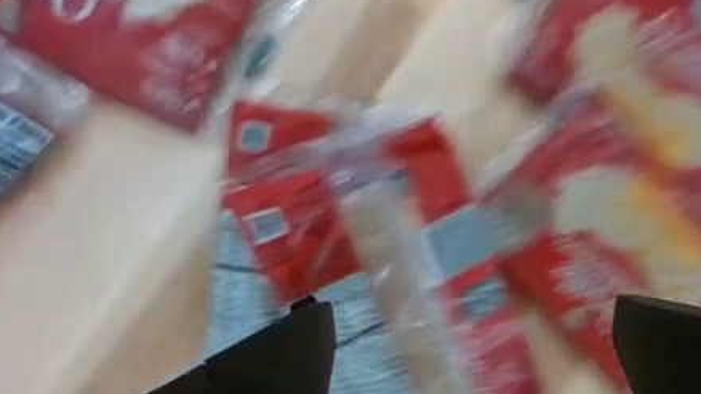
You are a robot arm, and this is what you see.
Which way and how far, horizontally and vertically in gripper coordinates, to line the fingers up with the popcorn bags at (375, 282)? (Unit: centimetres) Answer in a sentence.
Move the gripper 3.5 cm left and 5.6 cm down.

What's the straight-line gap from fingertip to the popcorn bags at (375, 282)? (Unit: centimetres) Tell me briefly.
Looks like 15.2 cm.

